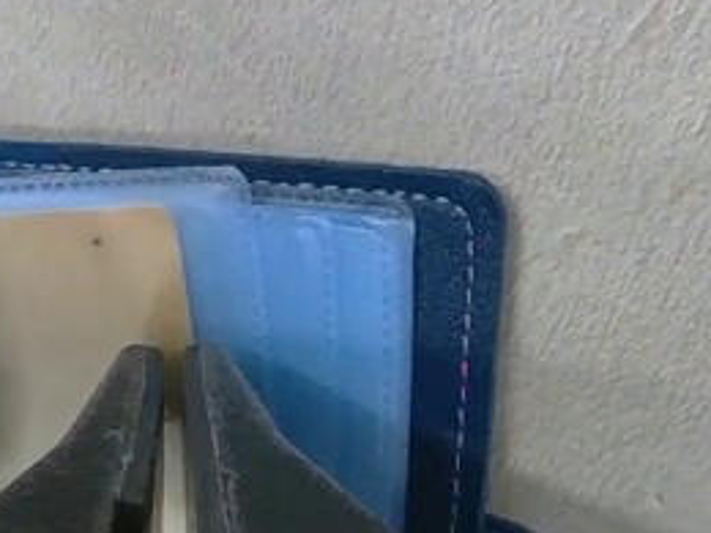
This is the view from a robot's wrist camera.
| point-to-point distance the surface at (397, 291)–the striped credit card at pixel (34, 299) | 48 mm |
| the surface at (69, 127) distance from lens | 154 mm |
| range to the striped credit card at pixel (34, 299) | 154 mm |
| the surface at (236, 288) depth | 148 mm |
